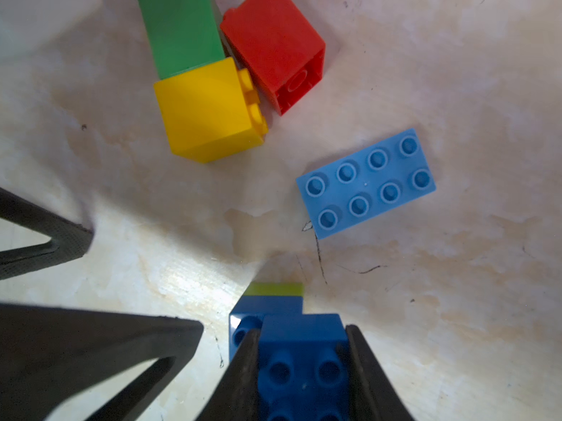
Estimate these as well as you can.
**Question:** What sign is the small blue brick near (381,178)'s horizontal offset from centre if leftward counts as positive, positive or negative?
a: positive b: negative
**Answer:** b

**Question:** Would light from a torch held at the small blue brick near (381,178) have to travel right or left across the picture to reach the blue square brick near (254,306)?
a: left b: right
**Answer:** a

